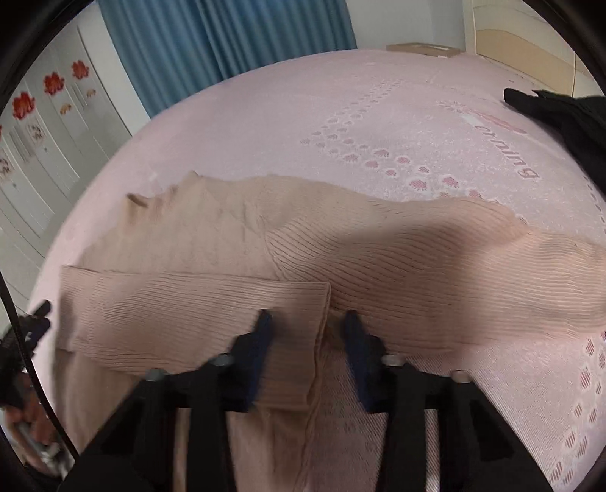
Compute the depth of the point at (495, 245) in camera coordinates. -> 12.0 cm
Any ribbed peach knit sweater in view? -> yes
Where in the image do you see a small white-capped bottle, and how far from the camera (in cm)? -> no small white-capped bottle visible
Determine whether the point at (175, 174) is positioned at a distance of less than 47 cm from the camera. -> yes
